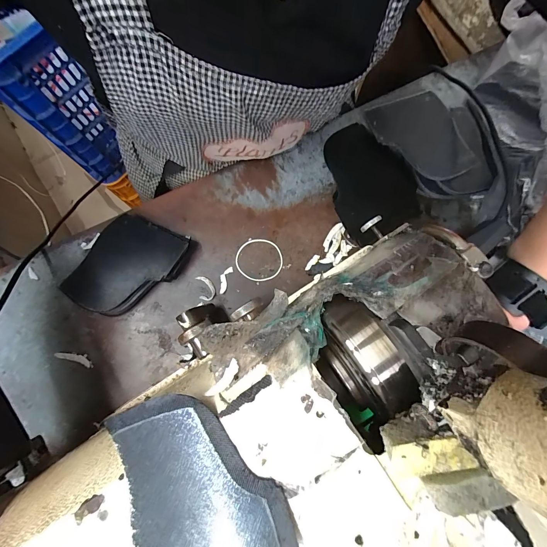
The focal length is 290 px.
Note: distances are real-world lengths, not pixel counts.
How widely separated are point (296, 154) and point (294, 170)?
22 mm

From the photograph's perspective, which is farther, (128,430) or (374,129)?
(374,129)

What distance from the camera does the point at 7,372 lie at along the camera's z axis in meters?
0.319

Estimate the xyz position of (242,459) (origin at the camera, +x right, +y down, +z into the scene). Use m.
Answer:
(-0.019, 0.115, 0.180)

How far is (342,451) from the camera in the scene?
0.596ft

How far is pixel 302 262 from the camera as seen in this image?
347 mm

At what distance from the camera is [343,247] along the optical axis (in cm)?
34.7

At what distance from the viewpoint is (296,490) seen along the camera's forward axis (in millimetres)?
177

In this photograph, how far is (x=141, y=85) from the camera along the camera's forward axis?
0.199 meters

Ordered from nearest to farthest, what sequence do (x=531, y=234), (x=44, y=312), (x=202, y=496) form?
(x=202, y=496)
(x=531, y=234)
(x=44, y=312)

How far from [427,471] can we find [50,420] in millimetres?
359

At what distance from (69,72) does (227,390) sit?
26.06 inches

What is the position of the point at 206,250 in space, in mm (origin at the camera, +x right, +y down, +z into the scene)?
(-81, -28, 347)

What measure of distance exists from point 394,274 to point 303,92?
15.3 centimetres

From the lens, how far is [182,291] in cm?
33.9

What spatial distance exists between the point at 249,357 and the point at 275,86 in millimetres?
196

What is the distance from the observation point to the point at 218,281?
0.341 metres

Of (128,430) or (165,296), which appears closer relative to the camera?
(128,430)

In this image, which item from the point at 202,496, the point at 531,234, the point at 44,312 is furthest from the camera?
the point at 44,312

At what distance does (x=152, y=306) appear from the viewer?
33.5 centimetres

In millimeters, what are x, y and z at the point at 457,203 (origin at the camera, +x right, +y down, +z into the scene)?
(227, -86, 356)

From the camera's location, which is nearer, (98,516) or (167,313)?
(98,516)
